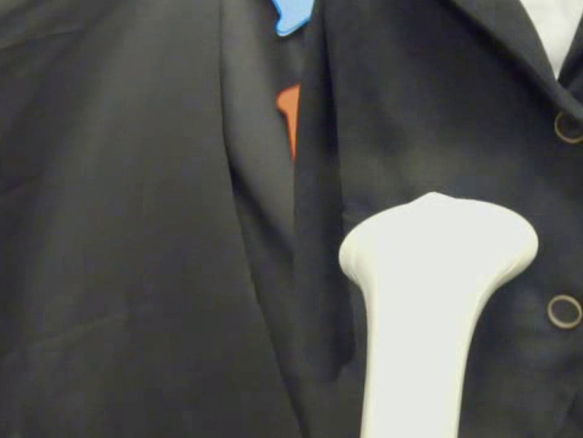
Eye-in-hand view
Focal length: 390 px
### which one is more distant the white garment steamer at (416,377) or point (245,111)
Point (245,111).

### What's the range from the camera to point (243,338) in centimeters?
Roughly 87.8 centimetres.

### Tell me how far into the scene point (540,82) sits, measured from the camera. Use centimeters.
Roughly 16.4 centimetres.

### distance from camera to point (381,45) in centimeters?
Roughly 23.6 centimetres.

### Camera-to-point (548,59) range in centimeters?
Roughly 16.1 centimetres.

